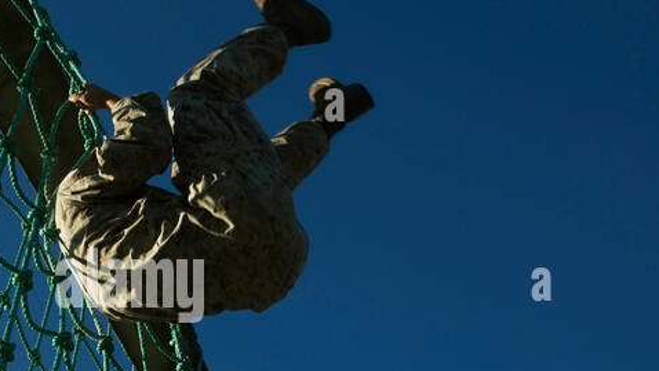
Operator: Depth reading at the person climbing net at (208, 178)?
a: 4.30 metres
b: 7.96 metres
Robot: a
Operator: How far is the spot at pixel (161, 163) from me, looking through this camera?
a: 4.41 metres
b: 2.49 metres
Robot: a
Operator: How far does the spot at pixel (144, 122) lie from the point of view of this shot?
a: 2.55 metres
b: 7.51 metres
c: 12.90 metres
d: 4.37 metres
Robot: d
